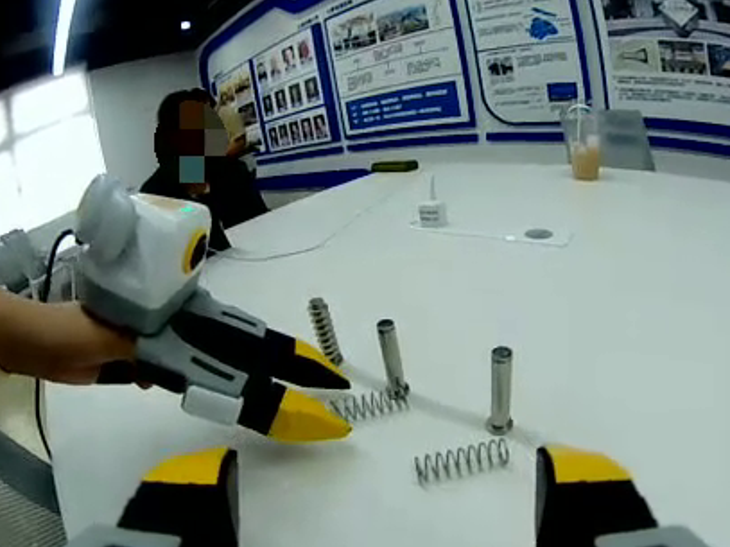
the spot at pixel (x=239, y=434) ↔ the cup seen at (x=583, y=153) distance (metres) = 0.8
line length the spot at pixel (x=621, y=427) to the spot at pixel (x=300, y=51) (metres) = 3.5
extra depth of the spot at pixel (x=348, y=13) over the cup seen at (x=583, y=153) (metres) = 1.7
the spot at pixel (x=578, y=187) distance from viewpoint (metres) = 0.7
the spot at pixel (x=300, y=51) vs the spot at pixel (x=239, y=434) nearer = spot at pixel (x=239, y=434)
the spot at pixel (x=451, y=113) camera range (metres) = 2.3
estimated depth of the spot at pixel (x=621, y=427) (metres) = 0.2
